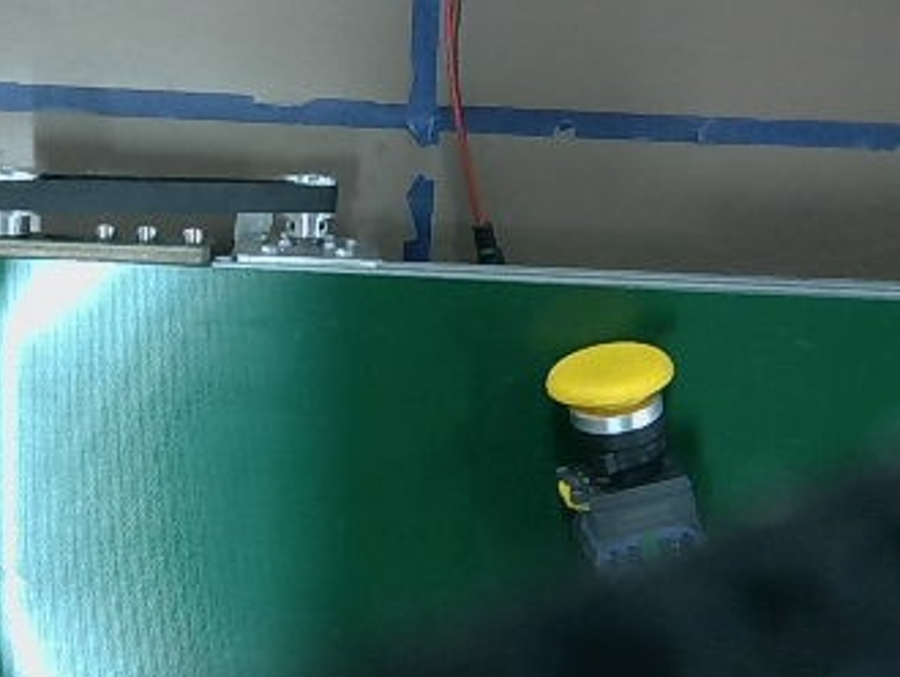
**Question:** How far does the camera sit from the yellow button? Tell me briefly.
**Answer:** 15.8 inches, roughly.

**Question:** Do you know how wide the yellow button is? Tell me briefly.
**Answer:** Approximately 0.9 inches.

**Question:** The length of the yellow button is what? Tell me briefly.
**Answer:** close to 1.6 inches

